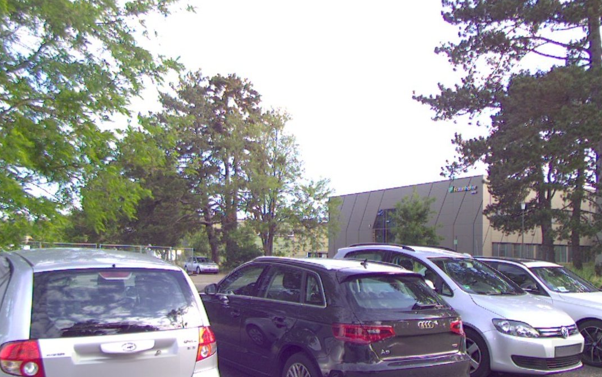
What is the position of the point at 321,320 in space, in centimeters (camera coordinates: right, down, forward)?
(18, 113, 484)

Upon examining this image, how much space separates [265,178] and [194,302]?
39247 millimetres

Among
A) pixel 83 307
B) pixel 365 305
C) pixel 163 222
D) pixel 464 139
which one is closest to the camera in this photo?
pixel 83 307

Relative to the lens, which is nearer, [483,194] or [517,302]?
[517,302]

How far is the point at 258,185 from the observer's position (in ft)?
149

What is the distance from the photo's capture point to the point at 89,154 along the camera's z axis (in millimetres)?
8214

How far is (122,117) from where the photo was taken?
974cm

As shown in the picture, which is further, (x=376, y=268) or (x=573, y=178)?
(x=573, y=178)

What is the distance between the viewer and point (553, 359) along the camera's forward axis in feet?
21.5

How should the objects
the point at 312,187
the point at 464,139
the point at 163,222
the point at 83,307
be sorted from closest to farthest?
the point at 83,307, the point at 464,139, the point at 163,222, the point at 312,187

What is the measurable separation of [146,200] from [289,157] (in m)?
12.9

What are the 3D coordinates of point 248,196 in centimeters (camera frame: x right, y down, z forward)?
(-463, 67, 4804)

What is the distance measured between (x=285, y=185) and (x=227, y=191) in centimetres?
507

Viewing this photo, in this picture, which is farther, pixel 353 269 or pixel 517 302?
pixel 517 302

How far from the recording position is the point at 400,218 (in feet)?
169

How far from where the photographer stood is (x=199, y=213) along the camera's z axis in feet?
162

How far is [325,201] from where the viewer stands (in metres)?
45.7

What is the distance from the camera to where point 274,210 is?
4605 centimetres

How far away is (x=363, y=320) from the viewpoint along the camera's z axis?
4.64 metres

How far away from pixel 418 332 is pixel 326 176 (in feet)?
137

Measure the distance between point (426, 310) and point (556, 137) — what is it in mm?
14024

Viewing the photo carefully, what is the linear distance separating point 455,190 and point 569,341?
58.1 m

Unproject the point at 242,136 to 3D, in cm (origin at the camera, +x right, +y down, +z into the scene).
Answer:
(-518, -434, 4899)
